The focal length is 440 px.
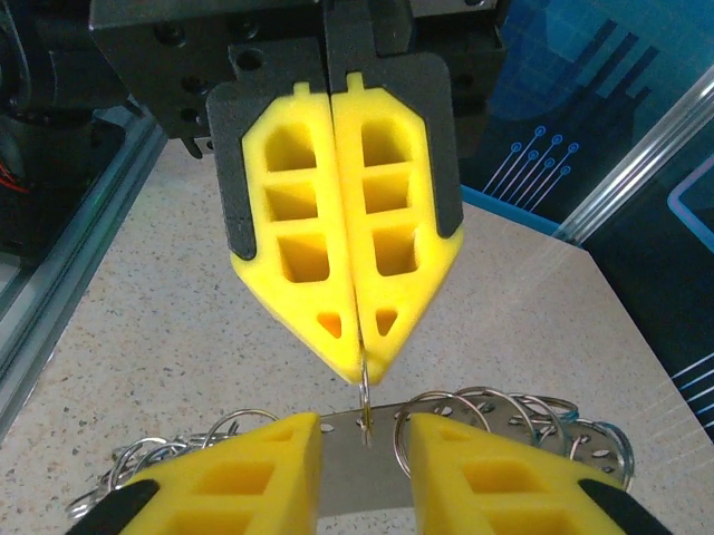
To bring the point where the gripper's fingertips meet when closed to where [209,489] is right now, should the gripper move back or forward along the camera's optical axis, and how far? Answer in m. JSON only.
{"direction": "back", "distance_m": 0.025}

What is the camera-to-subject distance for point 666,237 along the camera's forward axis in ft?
2.261

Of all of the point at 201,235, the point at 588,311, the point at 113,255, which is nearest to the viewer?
the point at 113,255

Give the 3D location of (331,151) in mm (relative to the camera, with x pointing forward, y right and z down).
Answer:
(92, -6, -26)

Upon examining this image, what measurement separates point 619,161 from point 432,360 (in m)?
0.591

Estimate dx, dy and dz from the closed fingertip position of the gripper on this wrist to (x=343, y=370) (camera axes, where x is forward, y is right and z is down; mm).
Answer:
(1, -5, -13)

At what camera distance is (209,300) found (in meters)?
0.352

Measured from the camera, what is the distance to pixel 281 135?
94 mm

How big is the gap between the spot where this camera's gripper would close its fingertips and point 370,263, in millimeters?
36

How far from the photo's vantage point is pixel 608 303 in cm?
68.3

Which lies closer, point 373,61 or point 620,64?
point 373,61

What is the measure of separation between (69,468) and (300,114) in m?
0.247

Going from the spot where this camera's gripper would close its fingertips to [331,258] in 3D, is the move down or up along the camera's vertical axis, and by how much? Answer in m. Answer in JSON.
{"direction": "up", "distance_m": 0.038}

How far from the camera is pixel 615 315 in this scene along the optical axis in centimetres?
66.1

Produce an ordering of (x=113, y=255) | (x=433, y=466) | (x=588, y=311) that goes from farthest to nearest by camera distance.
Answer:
(x=588, y=311), (x=113, y=255), (x=433, y=466)

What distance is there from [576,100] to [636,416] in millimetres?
475

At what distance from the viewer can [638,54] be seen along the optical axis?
0.639 metres

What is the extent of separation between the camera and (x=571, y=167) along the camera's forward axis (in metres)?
0.769

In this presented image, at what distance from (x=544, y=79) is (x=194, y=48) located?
687 mm

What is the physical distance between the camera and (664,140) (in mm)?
711

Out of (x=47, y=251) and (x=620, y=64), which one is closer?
(x=47, y=251)

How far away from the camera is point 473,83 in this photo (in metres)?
0.128

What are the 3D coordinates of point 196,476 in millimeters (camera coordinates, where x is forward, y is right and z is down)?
(66, -25, 31)

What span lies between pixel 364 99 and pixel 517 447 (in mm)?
74

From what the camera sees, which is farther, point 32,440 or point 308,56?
point 32,440

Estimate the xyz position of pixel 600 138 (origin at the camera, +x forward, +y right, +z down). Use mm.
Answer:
(731, 409, -225)

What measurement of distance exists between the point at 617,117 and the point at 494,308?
43.2 cm
